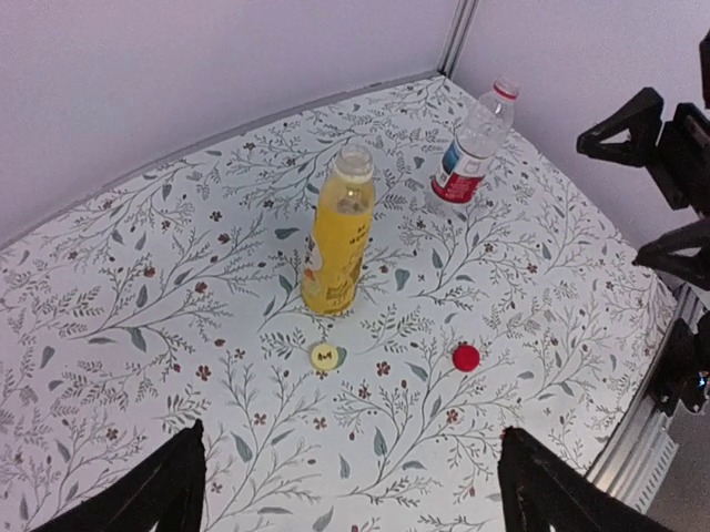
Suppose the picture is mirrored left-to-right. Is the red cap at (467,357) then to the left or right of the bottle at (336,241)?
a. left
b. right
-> a
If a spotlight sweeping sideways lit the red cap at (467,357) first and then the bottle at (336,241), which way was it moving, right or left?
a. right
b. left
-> b
